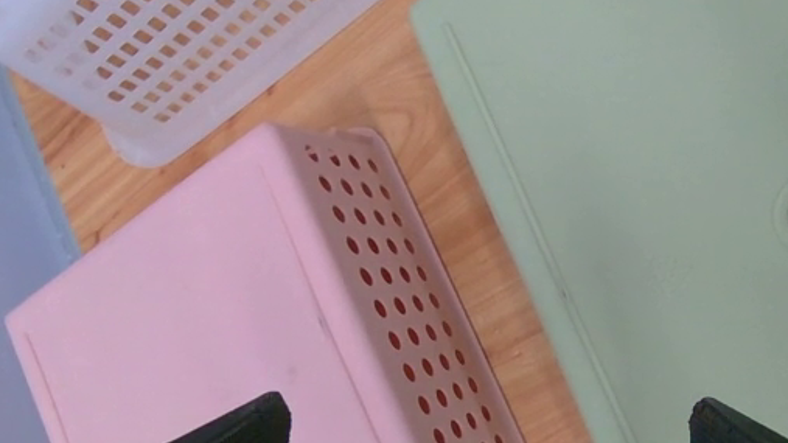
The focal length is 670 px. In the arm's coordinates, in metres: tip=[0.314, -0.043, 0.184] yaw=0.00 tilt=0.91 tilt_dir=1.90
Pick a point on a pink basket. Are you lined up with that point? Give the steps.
Pink basket: at (266, 288)
Where the gripper would land, going straight down: (587, 371)
Gap right in the picture ≈ -0.134 m
Gap up in the picture ≈ 0.027 m
Picture right, in the arm's axes = (cos(yaw), sin(yaw)) = (cos(0.00), sin(0.00)) = (1.000, 0.000)
Picture up, in the arm's axes = (-sin(yaw), cos(yaw)) = (0.000, 1.000)
Move = gap right × picture right + gap up × picture up = -0.134 × (1.000, 0.000) + 0.027 × (0.000, 1.000) = (-0.134, 0.027) m
Target = tip + move = (0.314, -0.043) + (-0.134, 0.027) = (0.180, -0.016) m
Distance to move = √((-0.134)² + 0.027²) = 0.137 m
Lined up (within 0.02 m)? 0.137 ≥ 0.02, so no
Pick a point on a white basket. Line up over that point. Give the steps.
White basket: at (156, 28)
Where the gripper would land, going straight down: (587, 371)
Gap right in the picture ≈ -0.222 m
Gap up in the picture ≈ 0.153 m
Picture right, in the arm's axes = (cos(yaw), sin(yaw)) = (cos(0.00), sin(0.00)) = (1.000, 0.000)
Picture up, in the arm's axes = (-sin(yaw), cos(yaw)) = (0.000, 1.000)
Move = gap right × picture right + gap up × picture up = -0.222 × (1.000, 0.000) + 0.153 × (0.000, 1.000) = (-0.222, 0.153) m
Target = tip + move = (0.314, -0.043) + (-0.222, 0.153) = (0.092, 0.110) m
Distance to move = √((-0.222)² + 0.153²) = 0.270 m
Lined up before moving (within 0.02 m)? 0.270 ≥ 0.02, so no
